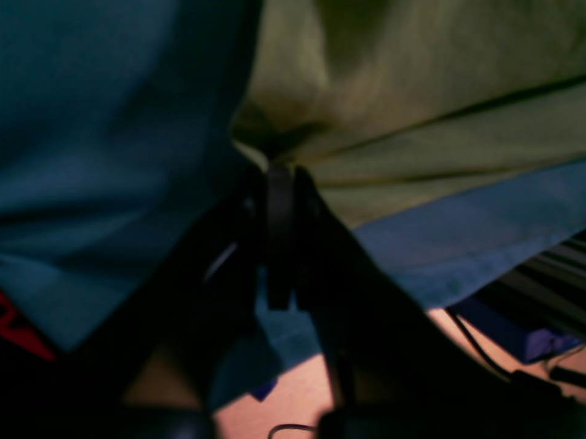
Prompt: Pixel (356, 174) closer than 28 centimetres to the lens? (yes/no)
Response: yes

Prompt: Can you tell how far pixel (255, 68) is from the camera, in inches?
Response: That's 4.0 inches.

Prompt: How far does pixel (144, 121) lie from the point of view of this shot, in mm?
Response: Its depth is about 99 millimetres.

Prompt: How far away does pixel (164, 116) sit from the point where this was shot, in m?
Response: I'd say 0.101 metres.

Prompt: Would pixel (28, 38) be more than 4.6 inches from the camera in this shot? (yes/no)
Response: no

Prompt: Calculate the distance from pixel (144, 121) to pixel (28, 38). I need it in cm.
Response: Looks like 3.3 centimetres.

